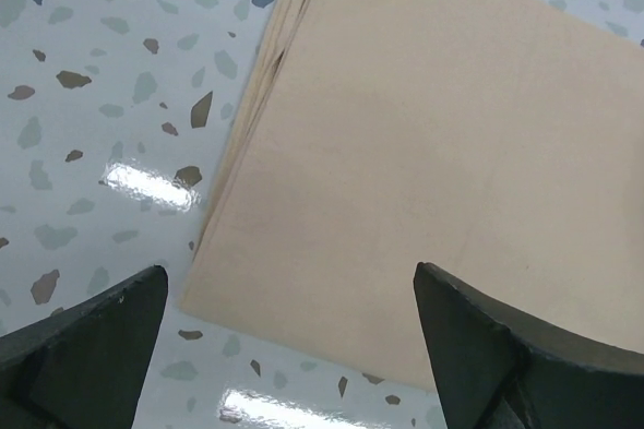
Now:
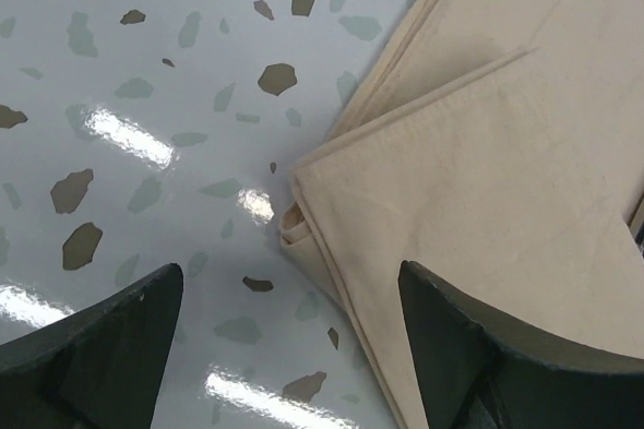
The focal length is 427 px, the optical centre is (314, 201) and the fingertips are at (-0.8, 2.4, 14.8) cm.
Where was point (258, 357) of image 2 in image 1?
[197, 389]
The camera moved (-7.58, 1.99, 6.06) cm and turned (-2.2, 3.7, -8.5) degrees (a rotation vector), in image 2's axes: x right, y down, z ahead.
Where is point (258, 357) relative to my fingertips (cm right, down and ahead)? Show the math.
Match in image 1: (197, 389)
Lens distortion: small
Without the rotation = (197, 389) rotated by (2.2, -3.7, 8.5) degrees = (143, 352)
Shift in x = 143 - 258 = -115 px
Pixels from centre = 143 - 314 = -171 px
Depth = (focal length · move right - pixels from centre · move ahead) / shift = (427 · (-7.58) - (-171) · 6.06) / (-115) = (-3236.66 - (-1036.26)) / (-115) = -2200.4 / (-115) = 19.1 cm
Right of the camera = (x - centre x) · depth / focal length = (258 - 314) · 19.1 / 427 = -2.5 cm
Down from the camera = (y - centre y) · depth / focal length = (357 - 201) · 19.1 / 427 = 7.0 cm
From the fingertips = (right, down, depth) - fingertips = (-2.5, 7.0, 19.1) - (-0.8, 2.4, 14.8) = (-1.7, 4.6, 4.3) cm
Between the fingers? no
